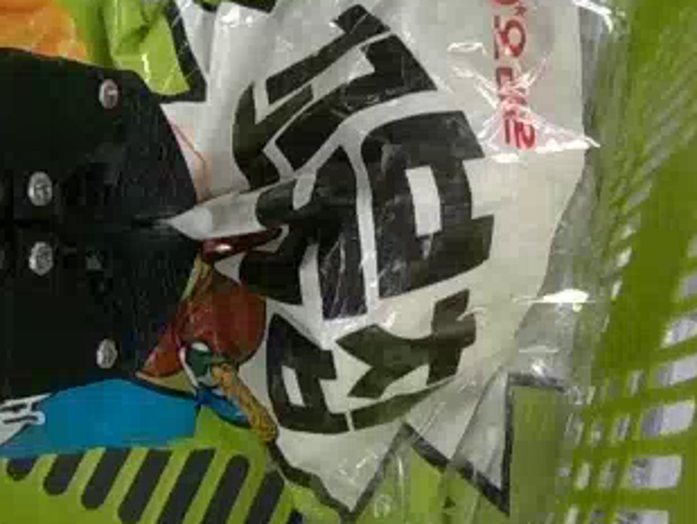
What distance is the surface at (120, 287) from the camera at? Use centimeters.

16.1

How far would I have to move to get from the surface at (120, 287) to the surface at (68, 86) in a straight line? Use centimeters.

3.6

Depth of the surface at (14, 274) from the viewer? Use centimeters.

13.5

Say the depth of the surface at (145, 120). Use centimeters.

16.3

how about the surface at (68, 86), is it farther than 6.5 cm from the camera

yep

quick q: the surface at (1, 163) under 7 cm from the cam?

nope

